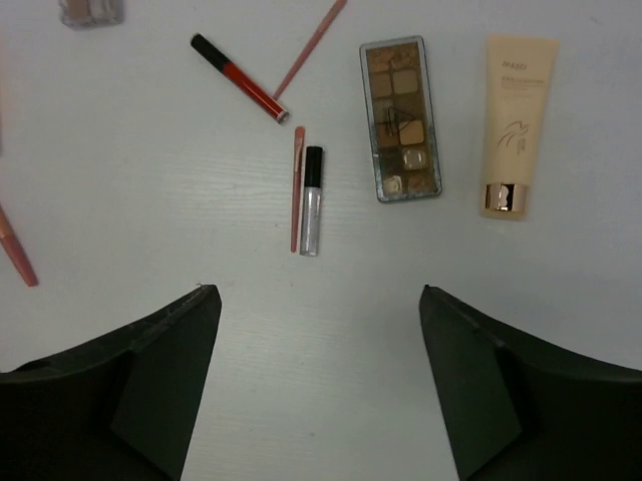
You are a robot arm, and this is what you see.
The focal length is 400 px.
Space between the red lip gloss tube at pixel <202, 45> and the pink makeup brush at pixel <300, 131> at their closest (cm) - 1 cm
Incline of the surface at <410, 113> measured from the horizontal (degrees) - 1°
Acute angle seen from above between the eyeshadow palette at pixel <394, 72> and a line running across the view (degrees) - 83°
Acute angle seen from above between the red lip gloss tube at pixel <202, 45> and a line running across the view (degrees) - 42°
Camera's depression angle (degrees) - 84°
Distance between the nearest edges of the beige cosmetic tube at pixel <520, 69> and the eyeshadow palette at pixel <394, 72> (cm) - 3 cm
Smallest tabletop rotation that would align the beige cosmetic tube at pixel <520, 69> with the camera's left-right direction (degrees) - 85°
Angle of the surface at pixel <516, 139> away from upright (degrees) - 81°
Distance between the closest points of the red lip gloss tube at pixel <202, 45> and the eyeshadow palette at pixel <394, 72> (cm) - 6 cm
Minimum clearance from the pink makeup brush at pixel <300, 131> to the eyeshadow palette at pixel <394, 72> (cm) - 5 cm
